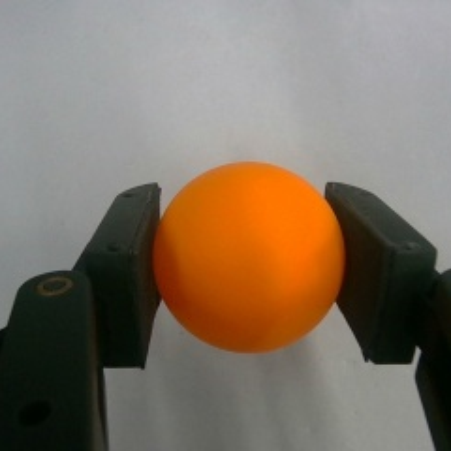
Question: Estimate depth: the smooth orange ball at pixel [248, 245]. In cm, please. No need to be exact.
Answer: 8

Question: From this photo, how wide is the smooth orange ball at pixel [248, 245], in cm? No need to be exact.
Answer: 4

